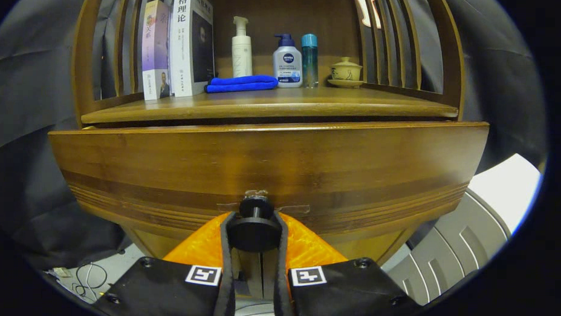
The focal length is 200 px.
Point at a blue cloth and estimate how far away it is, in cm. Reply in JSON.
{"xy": [248, 82], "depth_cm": 35.5}
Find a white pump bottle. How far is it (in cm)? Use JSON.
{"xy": [240, 42], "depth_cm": 37.6}
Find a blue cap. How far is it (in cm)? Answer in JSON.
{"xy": [310, 39], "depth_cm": 37.2}
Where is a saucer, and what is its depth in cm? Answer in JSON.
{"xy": [347, 84], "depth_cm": 40.1}
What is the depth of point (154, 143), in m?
0.140
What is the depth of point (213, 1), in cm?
43.3
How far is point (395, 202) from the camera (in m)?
0.148
